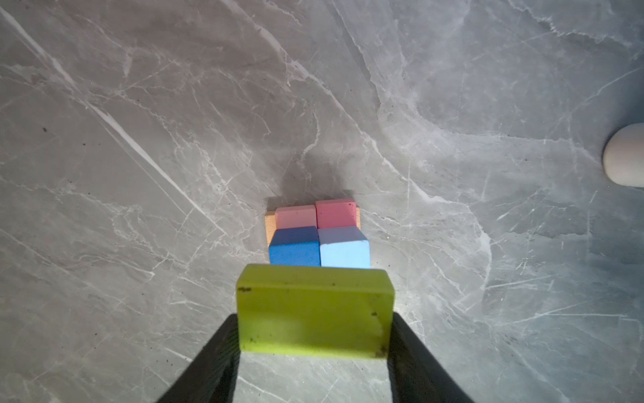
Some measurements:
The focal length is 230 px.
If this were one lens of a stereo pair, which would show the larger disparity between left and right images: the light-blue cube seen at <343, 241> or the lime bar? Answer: The lime bar
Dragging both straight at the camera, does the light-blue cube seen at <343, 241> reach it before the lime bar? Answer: No
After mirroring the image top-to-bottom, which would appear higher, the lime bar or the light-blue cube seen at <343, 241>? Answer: The lime bar
